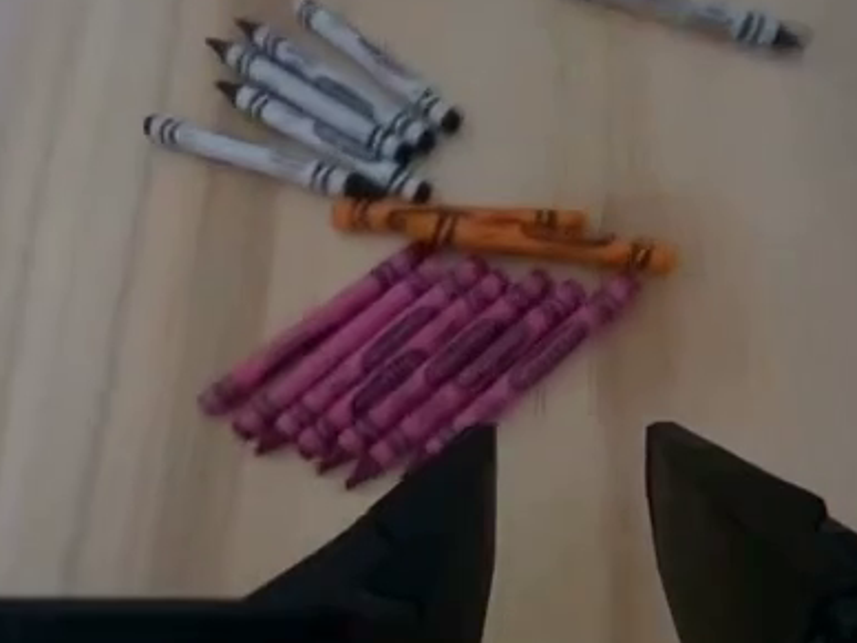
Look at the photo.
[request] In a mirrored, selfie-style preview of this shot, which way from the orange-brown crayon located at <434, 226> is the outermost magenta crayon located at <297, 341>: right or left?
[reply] right
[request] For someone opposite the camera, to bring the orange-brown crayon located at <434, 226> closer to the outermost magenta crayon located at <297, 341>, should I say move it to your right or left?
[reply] right
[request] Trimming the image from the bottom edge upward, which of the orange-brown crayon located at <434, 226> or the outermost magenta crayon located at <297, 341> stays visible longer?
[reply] the orange-brown crayon
